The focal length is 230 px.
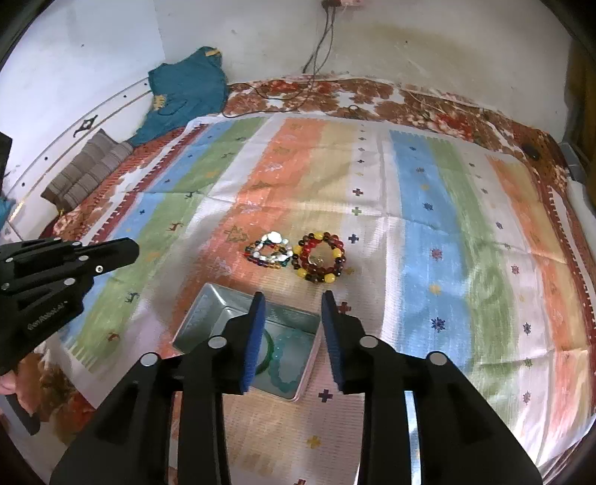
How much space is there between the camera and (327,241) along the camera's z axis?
0.341 m

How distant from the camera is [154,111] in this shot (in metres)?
0.734

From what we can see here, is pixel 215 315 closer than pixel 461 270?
Yes

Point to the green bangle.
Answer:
(265, 361)

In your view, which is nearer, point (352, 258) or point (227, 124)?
point (352, 258)

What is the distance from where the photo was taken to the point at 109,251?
11.3 centimetres

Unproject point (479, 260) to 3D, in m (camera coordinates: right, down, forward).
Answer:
(0.308, 0.030, 0.301)

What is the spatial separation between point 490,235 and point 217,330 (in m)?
0.497

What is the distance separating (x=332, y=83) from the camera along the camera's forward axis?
77.7 centimetres

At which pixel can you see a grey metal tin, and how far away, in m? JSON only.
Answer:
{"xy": [193, 322], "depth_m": 0.232}

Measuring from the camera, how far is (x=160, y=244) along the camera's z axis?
1.222 ft

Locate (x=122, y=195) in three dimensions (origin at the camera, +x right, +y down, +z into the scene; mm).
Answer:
(-497, -134, 502)

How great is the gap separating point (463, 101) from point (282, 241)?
958 millimetres

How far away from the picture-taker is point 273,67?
82.4 centimetres

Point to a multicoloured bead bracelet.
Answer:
[268,255]

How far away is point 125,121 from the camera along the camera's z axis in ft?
2.422

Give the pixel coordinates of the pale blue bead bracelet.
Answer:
(288,357)

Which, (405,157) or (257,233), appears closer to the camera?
(257,233)

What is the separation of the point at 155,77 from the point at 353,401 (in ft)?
4.625

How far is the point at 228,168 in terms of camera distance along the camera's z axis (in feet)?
1.647

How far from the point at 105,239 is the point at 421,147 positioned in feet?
2.734
